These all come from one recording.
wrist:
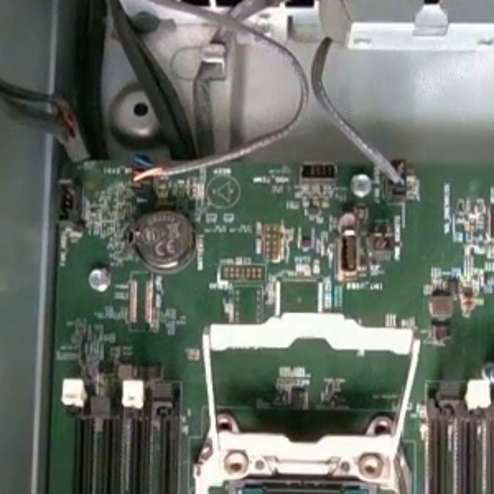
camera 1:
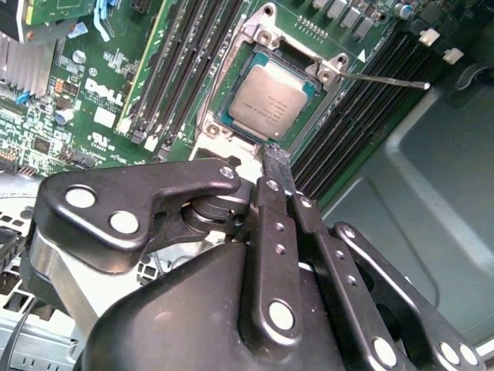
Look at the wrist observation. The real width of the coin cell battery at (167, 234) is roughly 23 mm.
